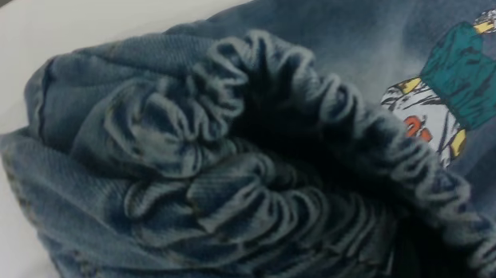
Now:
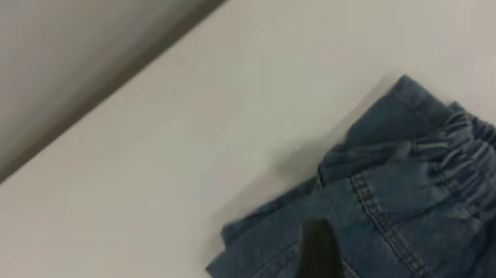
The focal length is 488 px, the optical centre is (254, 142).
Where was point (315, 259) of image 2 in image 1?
on the gripper
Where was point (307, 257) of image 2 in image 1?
on the gripper
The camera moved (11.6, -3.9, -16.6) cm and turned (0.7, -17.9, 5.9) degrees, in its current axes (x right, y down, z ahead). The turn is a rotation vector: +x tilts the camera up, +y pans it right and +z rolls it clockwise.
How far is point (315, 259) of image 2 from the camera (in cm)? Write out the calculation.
Match in image 1: it moves with the camera, so can't triangulate
Estimated depth ~ 10.3 cm
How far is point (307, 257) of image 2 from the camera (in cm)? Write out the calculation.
Match in image 1: it moves with the camera, so can't triangulate
Estimated depth ~ 10.4 cm
